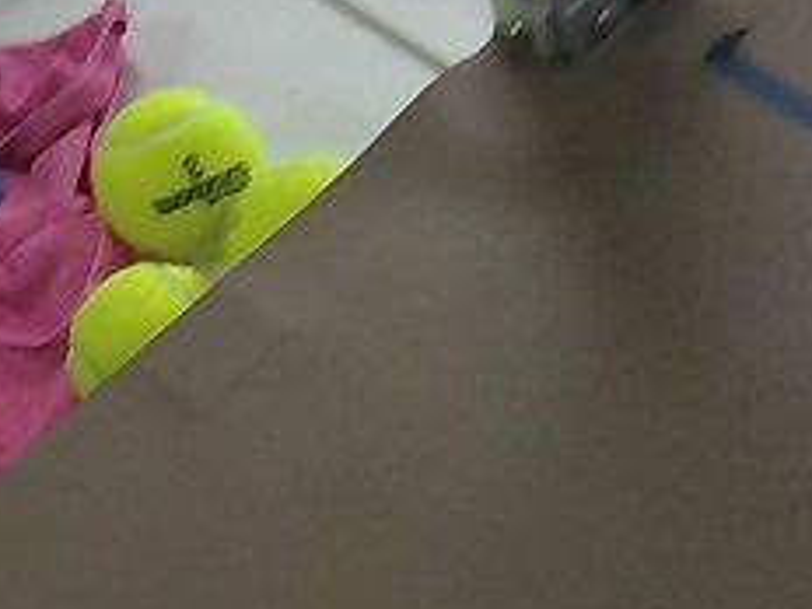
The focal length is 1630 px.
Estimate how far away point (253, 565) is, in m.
0.477
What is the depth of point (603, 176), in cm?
51.0
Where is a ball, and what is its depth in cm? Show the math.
Pixel: (180, 152)
Edges: (135, 250), (206, 94)
Size in pixels = √((206 - 135)² + (250 - 94)²) = 171 px
True size ≈ 6.8 cm
Distance = focal length · true size / size in pixels = 1630 · 6.8 / 171 = 64.8 cm
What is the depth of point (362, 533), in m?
0.472
